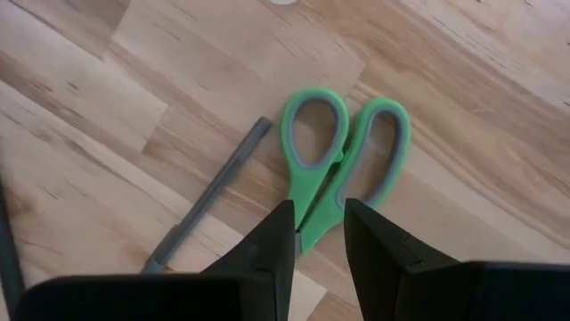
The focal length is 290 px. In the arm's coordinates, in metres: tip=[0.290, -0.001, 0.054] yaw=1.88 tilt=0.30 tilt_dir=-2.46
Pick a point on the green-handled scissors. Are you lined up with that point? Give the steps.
Green-handled scissors: at (315, 222)
Going straight down, the gripper lands at: (319, 185)
Gap right in the picture: about -0.002 m
Gap up in the picture: about -0.022 m
Picture right, in the arm's axes = (cos(yaw), sin(yaw)) = (cos(1.88), sin(1.88)) = (-0.304, 0.953)
Picture up, in the arm's axes = (-sin(yaw), cos(yaw)) = (-0.953, -0.304)
Move = gap right * picture right + gap up * picture up = -0.002 * (-0.304, 0.953) + (-0.022) * (-0.953, -0.304) = (0.022, 0.005) m
Target = tip + move = (0.290, -0.001) + (0.022, 0.005) = (0.312, 0.004) m
Length of the move = sqrt(0.022^2 + 0.005^2) = 0.023 m
Lined up (within 0.02 m)? 0.023 >= 0.02, so no
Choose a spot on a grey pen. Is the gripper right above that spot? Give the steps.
Grey pen: at (176, 234)
Going straight down, the gripper lands at: (319, 185)
Gap right in the picture: about -0.088 m
Gap up in the picture: about -0.034 m
Picture right, in the arm's axes = (cos(yaw), sin(yaw)) = (cos(1.88), sin(1.88)) = (-0.304, 0.953)
Picture up, in the arm's axes = (-sin(yaw), cos(yaw)) = (-0.953, -0.304)
Move = gap right * picture right + gap up * picture up = -0.088 * (-0.304, 0.953) + (-0.034) * (-0.953, -0.304) = (0.059, -0.074) m
Target = tip + move = (0.290, -0.001) + (0.059, -0.074) = (0.349, -0.075) m
Length of the move = sqrt(0.059^2 + (-0.074)^2) = 0.095 m
Lined up (within 0.02 m)? 0.095 >= 0.02, so no
